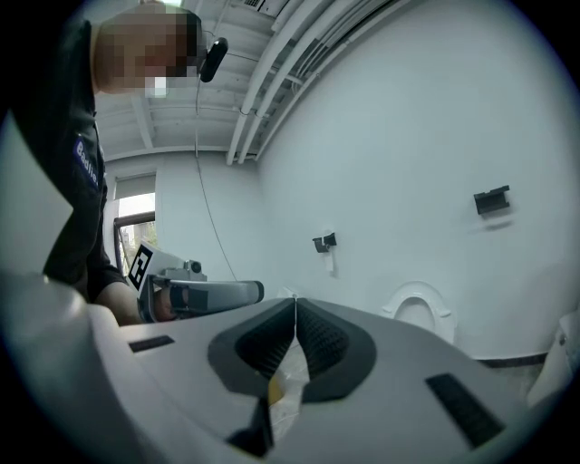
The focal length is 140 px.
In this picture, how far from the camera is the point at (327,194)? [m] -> 1.121
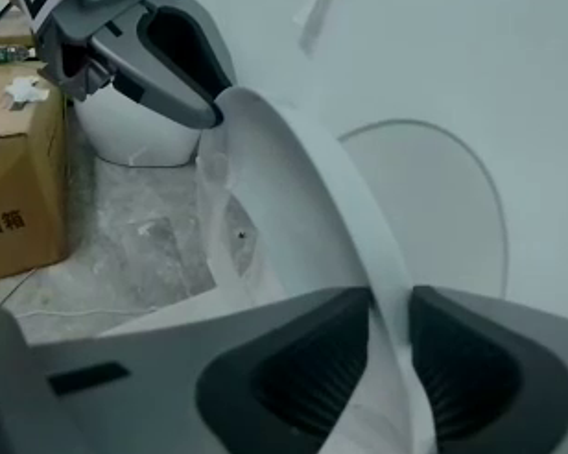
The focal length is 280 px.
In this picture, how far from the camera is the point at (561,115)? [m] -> 0.271
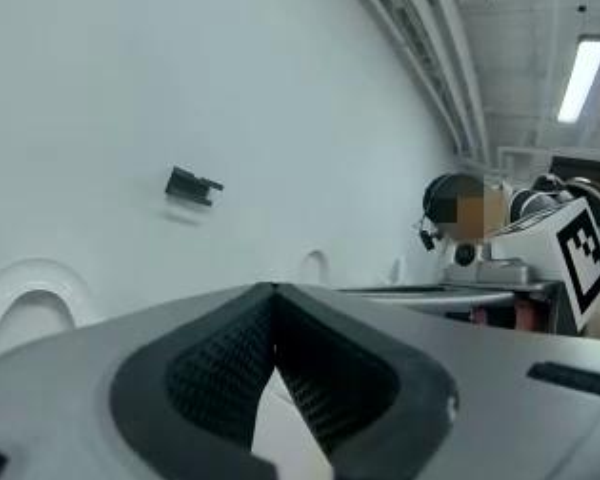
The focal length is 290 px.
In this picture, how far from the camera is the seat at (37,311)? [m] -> 0.509
